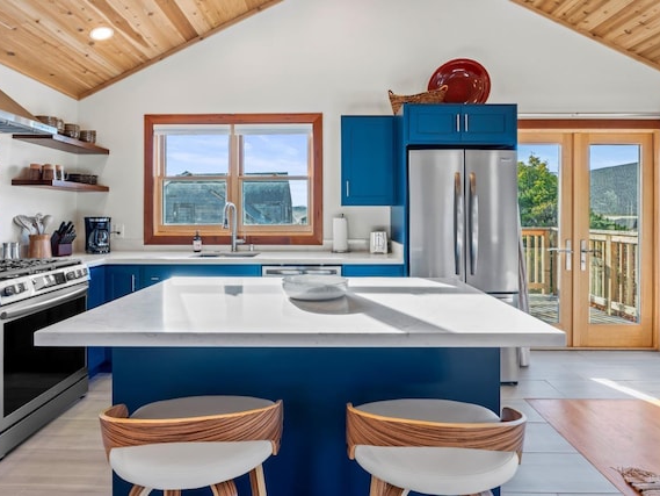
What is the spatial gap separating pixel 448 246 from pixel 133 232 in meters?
2.79

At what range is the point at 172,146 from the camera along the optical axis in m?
4.57

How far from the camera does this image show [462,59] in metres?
4.24

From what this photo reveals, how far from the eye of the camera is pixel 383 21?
14.6 ft

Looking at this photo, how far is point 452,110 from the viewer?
148 inches

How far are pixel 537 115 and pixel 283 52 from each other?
235 cm

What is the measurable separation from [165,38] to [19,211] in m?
1.84

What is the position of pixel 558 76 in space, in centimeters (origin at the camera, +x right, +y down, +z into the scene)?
(204, -154, 449)

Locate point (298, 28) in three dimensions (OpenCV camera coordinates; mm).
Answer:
(-282, -1968, 4452)

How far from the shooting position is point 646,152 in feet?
15.3

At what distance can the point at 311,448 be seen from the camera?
1636 millimetres

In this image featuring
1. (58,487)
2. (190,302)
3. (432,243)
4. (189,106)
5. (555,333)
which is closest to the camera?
(555,333)

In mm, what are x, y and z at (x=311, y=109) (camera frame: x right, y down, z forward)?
(-167, -1239, 4454)

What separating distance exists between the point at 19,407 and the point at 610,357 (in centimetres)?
452

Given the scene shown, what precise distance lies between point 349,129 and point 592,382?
267cm

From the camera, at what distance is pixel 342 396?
63.8 inches

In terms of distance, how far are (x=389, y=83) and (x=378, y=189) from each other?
1086 mm

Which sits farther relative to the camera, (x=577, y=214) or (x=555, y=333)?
(x=577, y=214)

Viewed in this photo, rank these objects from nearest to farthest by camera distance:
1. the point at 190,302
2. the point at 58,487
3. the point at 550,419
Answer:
the point at 190,302
the point at 58,487
the point at 550,419

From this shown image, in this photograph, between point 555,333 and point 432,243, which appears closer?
point 555,333

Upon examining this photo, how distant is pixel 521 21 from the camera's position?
448 cm

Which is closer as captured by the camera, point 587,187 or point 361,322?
point 361,322

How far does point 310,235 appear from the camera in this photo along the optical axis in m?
4.51
